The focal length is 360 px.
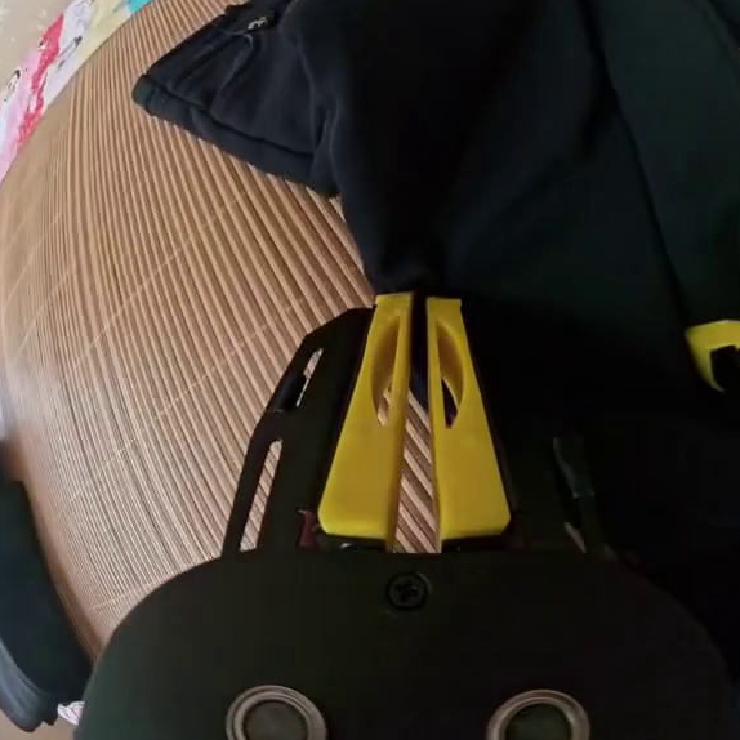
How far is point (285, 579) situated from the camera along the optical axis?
0.180ft

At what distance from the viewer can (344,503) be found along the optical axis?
7.0cm

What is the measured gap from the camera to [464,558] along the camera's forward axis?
0.05 metres

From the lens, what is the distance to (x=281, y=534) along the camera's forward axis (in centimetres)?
6.7

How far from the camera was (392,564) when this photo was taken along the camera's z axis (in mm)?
55

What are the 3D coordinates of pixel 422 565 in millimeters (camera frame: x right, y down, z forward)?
(7, 31, 54)

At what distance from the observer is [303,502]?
0.234 feet

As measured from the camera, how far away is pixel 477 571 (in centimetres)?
5.2

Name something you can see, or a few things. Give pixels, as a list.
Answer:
- striped bamboo mat [148, 295]
- black pants [522, 102]
- bright patchwork sheet [58, 50]

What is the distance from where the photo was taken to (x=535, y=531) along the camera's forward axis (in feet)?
0.20

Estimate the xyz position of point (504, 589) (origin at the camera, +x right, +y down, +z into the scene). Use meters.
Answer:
(0.019, 0.035, 0.049)
